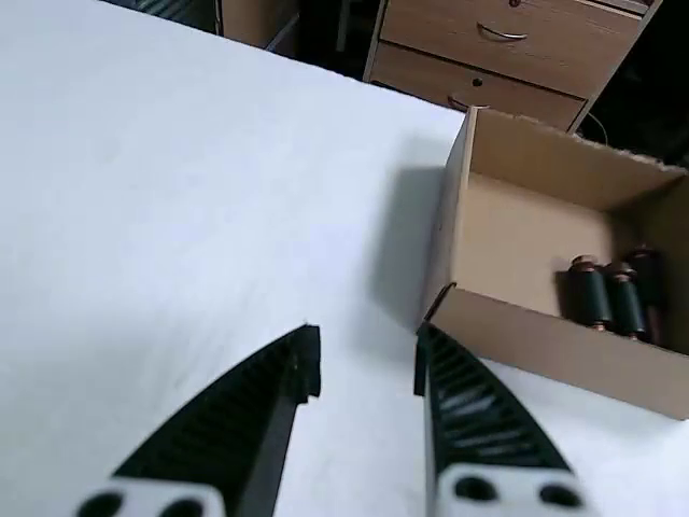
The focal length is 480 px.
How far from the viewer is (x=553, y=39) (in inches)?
39.61

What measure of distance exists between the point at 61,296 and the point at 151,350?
0.175 feet

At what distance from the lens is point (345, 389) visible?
234mm

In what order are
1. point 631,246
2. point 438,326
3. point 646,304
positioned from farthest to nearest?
1. point 631,246
2. point 646,304
3. point 438,326

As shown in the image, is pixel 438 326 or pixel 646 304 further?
pixel 646 304

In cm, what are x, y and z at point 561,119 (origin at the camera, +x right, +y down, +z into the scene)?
(51.1, -32.6, 115.1)

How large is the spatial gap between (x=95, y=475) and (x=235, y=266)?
11.7cm

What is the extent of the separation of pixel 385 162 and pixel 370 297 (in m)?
0.119

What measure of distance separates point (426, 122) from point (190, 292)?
23.4 centimetres

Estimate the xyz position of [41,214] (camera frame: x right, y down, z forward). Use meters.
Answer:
(-0.165, -0.023, 0.265)

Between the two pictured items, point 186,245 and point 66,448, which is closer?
point 66,448

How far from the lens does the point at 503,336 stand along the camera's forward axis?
0.240 meters

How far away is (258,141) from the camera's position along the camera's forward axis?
33.5 centimetres

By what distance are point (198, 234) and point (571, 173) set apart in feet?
0.823

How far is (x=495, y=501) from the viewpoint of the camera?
7.4 cm

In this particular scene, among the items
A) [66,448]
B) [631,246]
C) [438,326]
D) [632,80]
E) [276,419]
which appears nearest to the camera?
[276,419]

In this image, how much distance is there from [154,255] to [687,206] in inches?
12.68

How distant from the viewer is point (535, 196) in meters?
0.349

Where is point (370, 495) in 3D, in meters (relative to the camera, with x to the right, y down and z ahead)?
(0.011, 0.101, 0.206)

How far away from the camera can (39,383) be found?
210 mm

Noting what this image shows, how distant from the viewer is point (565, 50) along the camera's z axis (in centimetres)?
101.5

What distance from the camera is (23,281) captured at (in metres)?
0.239
